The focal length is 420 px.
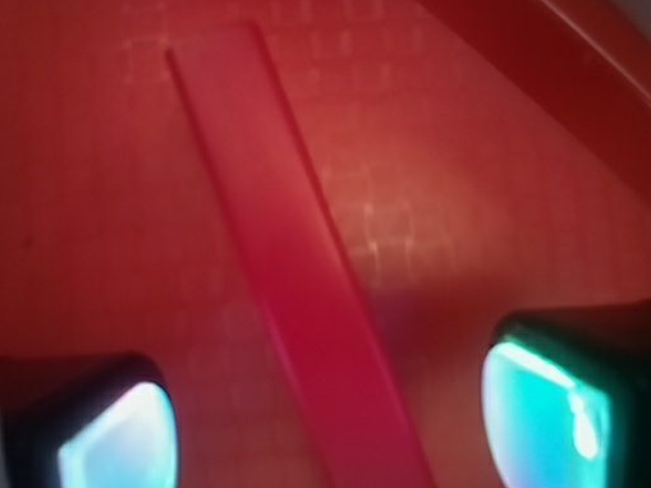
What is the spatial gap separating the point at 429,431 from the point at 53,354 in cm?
8.1

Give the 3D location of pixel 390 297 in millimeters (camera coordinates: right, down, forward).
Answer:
(14, 11, 90)

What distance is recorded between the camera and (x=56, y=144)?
3.44 inches

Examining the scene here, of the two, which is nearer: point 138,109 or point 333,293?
point 333,293

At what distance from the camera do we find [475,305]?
91 millimetres

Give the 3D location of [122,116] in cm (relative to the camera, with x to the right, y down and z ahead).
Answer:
(-4.3, -2.7, 8.8)

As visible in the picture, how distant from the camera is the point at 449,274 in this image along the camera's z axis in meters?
0.091

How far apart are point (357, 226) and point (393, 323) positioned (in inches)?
0.87

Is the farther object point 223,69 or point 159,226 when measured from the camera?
point 159,226

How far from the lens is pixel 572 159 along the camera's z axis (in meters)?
0.092

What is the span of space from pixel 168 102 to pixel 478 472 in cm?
10.4

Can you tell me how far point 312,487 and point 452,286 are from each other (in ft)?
0.170

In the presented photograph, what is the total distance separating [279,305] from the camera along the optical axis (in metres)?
0.060

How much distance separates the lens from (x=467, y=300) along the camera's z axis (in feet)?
0.298

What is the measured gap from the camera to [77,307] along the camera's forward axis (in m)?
0.087

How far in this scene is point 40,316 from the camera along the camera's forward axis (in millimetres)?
87

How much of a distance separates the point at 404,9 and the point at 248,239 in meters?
0.067

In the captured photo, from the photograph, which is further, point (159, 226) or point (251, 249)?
point (159, 226)

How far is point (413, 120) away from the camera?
0.298 feet

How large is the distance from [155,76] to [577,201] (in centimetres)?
9.8

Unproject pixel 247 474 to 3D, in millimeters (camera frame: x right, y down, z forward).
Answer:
(-16, 48, 88)
